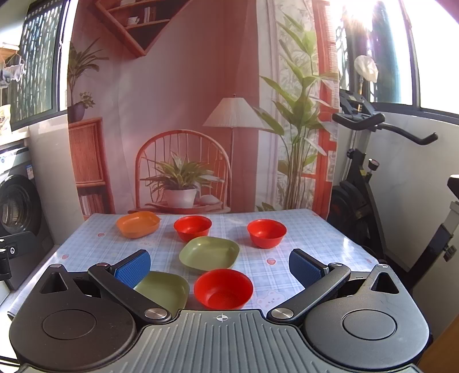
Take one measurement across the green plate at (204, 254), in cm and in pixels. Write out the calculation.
Actual size ≈ 14.6 cm
Edges: (181, 250), (236, 258)
Size in the image = √((236 − 181)² + (258 − 250)²) = 56 px
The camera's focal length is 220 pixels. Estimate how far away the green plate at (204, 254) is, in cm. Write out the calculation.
Distance from the camera = focal length × actual size ÷ size in the image = 220 × 14.6 ÷ 56 = 57.4 cm
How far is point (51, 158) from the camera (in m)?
1.167
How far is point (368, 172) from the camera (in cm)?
80.2
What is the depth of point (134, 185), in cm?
89.2
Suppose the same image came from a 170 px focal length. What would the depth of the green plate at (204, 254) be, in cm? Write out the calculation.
Distance from the camera = focal length × actual size ÷ size in the image = 170 × 14.6 ÷ 56 = 44.3 cm
